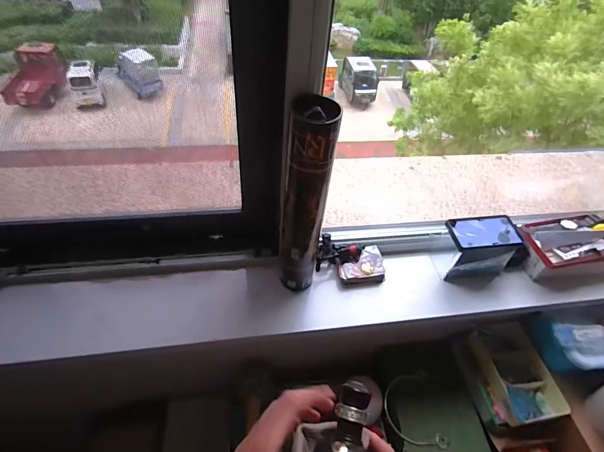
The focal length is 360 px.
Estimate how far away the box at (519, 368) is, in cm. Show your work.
Opposite edges: (498, 324), (534, 423)
True size ~ 23.6 cm
Size in the image = sqrt((534 - 498)**2 + (423 - 324)**2) = 105 px
Distance = focal length * true size / size in the image = 360 * 23.6 / 105 = 80.9 cm
